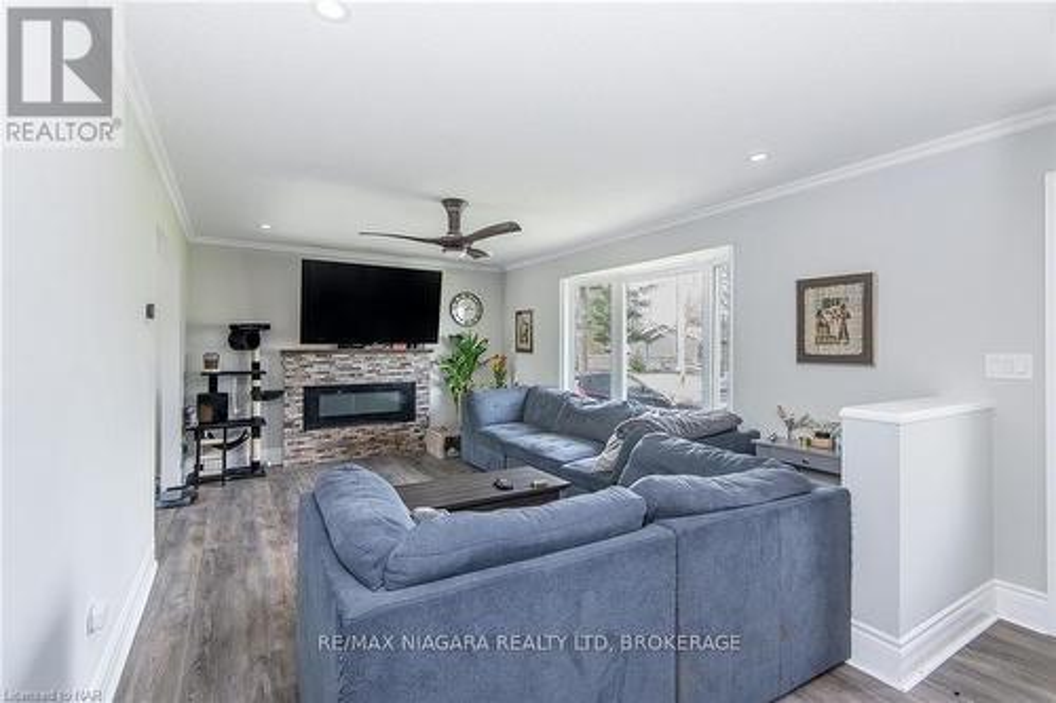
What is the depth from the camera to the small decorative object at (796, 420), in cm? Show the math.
Edges: (779, 420), (812, 420)
True span across the view ≈ 23.0 cm
Span in pixels = 812 - 779 = 33 px
Focal length ≈ 520 px
Depth = focal length * true span / span in pixels = 520 * 23.0 / 33 = 362.4 cm
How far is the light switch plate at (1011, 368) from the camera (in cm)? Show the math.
Edges: (984, 366), (1033, 366)
True span across the view ≈ 24.8 cm
Span in pixels = 1033 - 984 = 49 px
Depth = focal length * true span / span in pixels = 520 * 24.8 / 49 = 263.2 cm
